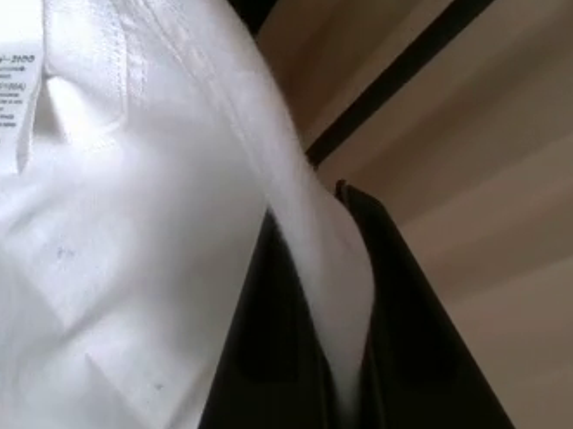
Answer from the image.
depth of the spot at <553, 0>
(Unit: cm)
Approximately 56.7 cm
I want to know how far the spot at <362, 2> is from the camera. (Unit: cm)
Approximately 68.3 cm
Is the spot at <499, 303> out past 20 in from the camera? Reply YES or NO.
YES
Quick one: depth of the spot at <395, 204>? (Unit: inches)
Approximately 33.7 in
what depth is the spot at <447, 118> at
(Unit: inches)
Approximately 28.3 in
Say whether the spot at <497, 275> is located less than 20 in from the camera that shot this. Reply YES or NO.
NO
